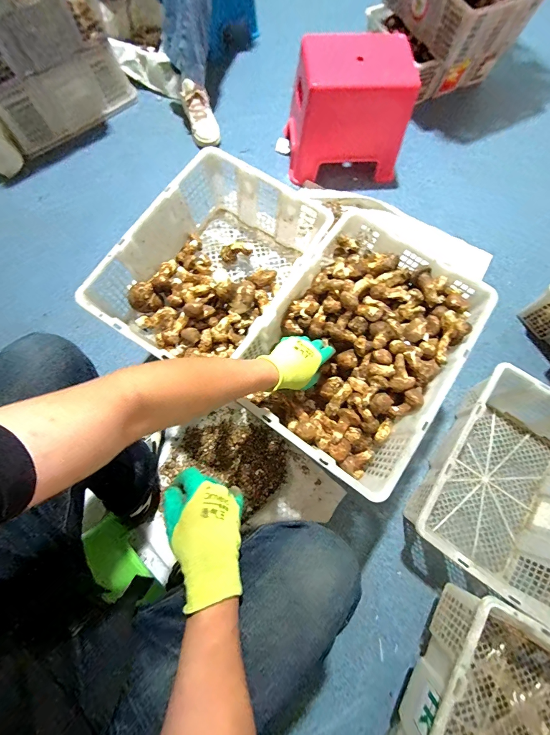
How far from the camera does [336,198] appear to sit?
3.927 ft

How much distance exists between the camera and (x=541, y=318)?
3.306 ft

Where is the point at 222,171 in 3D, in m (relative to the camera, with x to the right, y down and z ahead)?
(-0.135, -0.508, 0.824)

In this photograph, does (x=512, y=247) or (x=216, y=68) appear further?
(x=216, y=68)

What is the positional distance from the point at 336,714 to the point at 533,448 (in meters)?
0.866

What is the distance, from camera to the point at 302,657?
1.175 ft

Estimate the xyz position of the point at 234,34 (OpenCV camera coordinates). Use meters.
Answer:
(-0.182, -1.508, 1.439)

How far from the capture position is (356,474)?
0.635 metres

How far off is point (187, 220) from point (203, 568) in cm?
76.6

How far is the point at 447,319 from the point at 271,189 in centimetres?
52.0

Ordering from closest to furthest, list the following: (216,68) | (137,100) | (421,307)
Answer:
(421,307) < (137,100) < (216,68)

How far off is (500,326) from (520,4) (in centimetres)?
115.3

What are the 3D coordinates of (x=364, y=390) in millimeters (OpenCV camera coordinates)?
(180, 46, 637)

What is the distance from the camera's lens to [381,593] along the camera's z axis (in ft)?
2.710

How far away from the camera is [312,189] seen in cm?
121.9

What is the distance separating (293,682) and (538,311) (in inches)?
46.26

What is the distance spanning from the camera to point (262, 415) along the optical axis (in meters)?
0.561

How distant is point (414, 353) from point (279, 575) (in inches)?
17.52

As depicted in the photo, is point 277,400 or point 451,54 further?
point 451,54

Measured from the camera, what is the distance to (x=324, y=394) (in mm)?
666

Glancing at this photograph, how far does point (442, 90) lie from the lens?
1446mm

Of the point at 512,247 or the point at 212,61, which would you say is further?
the point at 212,61

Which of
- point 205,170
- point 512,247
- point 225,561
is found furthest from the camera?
point 512,247
